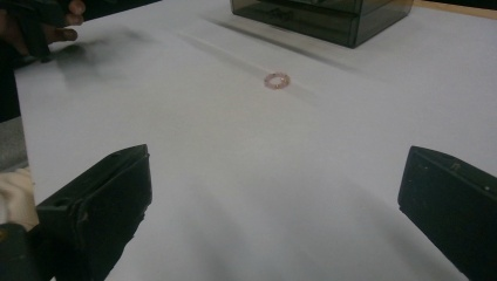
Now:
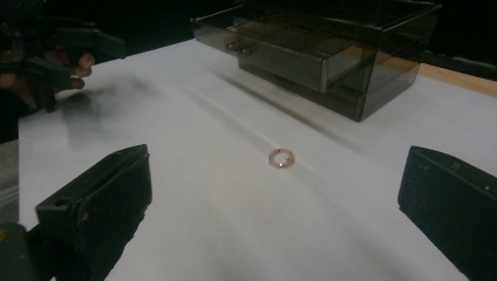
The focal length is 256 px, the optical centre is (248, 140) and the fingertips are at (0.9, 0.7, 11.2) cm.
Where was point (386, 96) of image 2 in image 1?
[380, 24]
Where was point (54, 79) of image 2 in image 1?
[45, 14]
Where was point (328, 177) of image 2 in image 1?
[324, 93]
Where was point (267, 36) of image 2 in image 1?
out of view
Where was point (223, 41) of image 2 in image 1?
out of view
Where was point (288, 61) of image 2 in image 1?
out of view
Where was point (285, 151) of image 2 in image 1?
[281, 75]
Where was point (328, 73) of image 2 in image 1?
out of view
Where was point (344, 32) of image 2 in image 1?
out of view
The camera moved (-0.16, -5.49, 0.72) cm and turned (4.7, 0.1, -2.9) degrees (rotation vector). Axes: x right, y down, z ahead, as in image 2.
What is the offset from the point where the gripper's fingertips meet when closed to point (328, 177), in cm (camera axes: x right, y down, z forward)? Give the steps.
Same point in image 1: (324, 93)
Lens distortion: small
Without the rotation = (324, 93) rotated by (-4.7, -0.1, 2.9) degrees = (324, 118)
Disparity in y = 118 - 177 = -59 px
Pixels from centre = 118 - 140 = -22 px
Depth = (focal length · move down - pixels from centre · move ahead) / disparity = (256 · (-5.49) - (-22) · 0.72) / (-59) = (-1405.44 - (-15.84)) / (-59) = -1389.6 / (-59) = 23.6 cm
Right of the camera = (x - centre x) · depth / focal length = (328 - 248) · 23.6 / 256 = 7.4 cm
Down from the camera = (y - centre y) · depth / focal length = (177 - 140) · 23.6 / 256 = 3.4 cm
Offset = (right, down, depth) - fingertips = (7.4, 3.4, 23.6) - (0.9, 0.7, 11.2) = (6.5, 2.7, 12.4) cm
Between the fingers? no
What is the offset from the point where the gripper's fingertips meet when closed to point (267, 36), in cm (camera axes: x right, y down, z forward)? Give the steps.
Same point in image 1: out of view, so can't triangulate
Depth by eye ≈ 33.8 cm
Right of the camera = (x - centre x) · depth / focal length = (267 - 248) · 33.8 / 256 = 2.5 cm
Down from the camera = (y - centre y) · depth / focal length = (36 - 140) · 33.8 / 256 = -13.7 cm
Offset = (right, down, depth) - fingertips = (2.5, -13.7, 33.8) - (0.9, 0.7, 11.2) = (1.6, -14.4, 22.6) cm
Between the fingers? no
